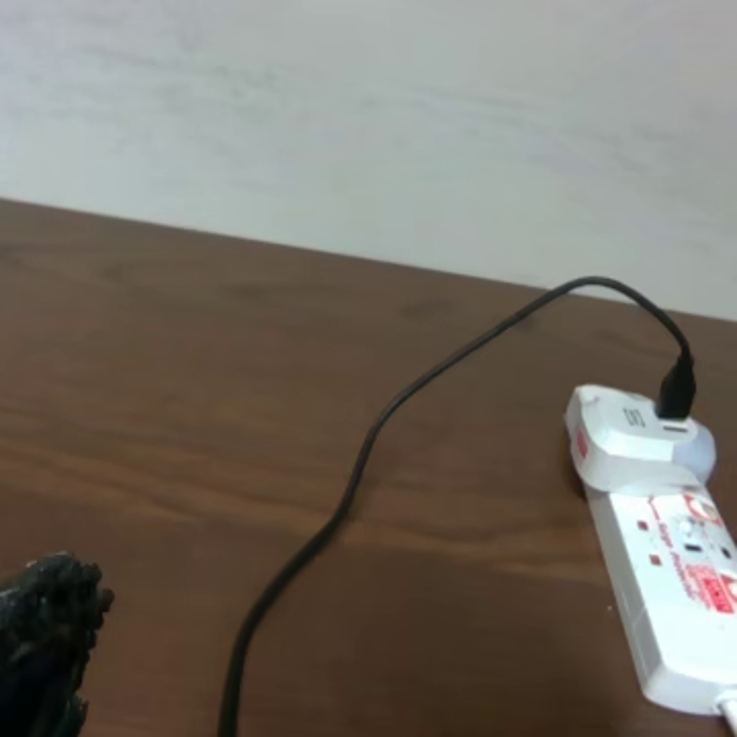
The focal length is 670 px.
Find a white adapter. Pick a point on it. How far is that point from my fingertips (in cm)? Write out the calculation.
Where the fingertips would meet: at (406, 609), depth ≈ 9.5 cm
White adapter: at (643, 457), depth ≈ 33.6 cm
Forward = object depth - fingertip depth = 33.6 - 9.5 = 24.1 cm
Right of the fingertips ≈ 12.0 cm
Down from the fingertips ≈ 1.2 cm
Distance = sqrt(forward^2 + right^2 + down^2) = sqrt(24.1^2 + 12.0^2 + 1.2^2) = 26.9 cm
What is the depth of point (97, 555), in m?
0.290
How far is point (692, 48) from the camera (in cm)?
51.8
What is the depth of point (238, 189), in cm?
59.1
